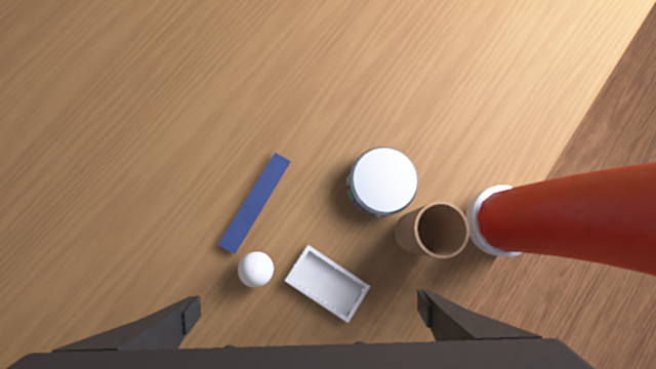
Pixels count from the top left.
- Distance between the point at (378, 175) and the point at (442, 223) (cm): 9.6
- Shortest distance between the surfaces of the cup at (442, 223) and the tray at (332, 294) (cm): 6.3
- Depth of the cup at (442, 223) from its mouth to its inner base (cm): 8.6
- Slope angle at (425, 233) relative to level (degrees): 0
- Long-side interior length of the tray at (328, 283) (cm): 8.1
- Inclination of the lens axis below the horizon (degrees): 79
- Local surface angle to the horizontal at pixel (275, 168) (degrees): 0
